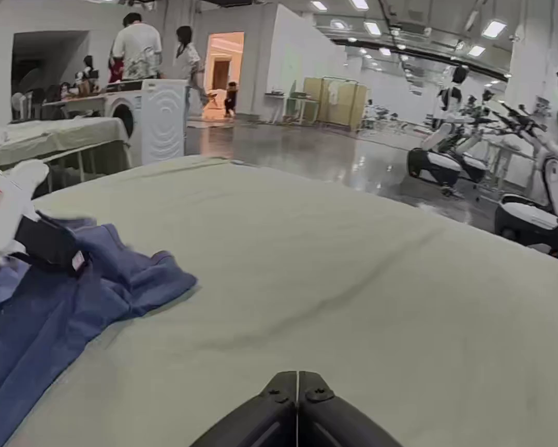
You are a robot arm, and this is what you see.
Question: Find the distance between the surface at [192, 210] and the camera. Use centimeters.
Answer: 68.1 centimeters.

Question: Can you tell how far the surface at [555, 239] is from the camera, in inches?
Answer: 62.5 inches.

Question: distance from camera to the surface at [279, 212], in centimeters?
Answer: 71.2 centimeters.

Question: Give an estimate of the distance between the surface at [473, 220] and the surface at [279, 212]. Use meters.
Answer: 2.431 meters.

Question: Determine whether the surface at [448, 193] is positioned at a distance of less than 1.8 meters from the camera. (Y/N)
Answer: N.

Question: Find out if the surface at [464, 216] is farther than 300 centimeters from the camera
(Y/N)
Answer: N.

